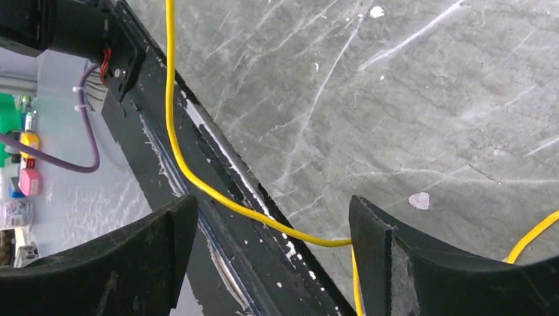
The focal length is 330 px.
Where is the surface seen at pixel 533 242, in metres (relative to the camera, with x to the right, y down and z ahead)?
(0.106, 0.035, 0.132)

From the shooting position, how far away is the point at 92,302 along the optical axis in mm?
67

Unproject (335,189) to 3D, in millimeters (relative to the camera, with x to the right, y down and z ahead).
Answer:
(34, 19, 196)

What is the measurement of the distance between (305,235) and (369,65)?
108 mm

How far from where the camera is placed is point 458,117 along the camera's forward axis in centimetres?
15.3

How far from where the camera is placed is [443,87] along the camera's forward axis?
0.518 ft

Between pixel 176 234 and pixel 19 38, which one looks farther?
pixel 19 38

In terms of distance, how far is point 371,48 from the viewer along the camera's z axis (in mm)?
184

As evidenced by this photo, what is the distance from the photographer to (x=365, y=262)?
116 millimetres

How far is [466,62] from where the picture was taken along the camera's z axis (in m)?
0.151

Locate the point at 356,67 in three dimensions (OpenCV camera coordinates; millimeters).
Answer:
(45, -53, 190)

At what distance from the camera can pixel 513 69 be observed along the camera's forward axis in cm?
13.9

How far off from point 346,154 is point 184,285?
19.5cm

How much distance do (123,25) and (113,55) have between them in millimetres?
38

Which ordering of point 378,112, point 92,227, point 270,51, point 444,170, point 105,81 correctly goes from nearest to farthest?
point 444,170 → point 378,112 → point 270,51 → point 105,81 → point 92,227

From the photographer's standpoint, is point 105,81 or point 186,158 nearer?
point 186,158

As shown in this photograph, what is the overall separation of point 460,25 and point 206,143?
0.205m

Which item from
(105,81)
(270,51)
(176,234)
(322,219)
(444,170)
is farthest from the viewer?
(105,81)

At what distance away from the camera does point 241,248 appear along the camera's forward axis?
0.247 m

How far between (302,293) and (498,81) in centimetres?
16.2

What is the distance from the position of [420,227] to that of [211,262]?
17.1cm

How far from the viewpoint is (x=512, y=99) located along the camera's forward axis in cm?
13.9

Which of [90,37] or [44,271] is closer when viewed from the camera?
[44,271]
